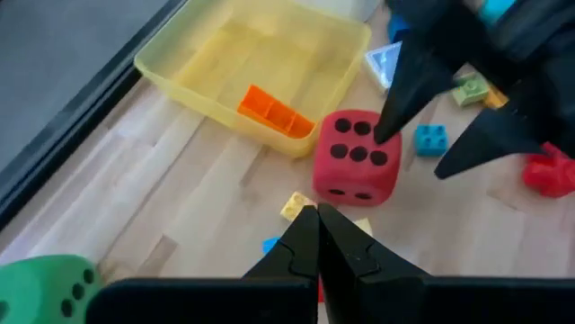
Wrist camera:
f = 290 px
### With axes x right, y down, z forward, give the vector in m that goes from the camera to the red dice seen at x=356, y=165.
0.062, 0.000, 0.274

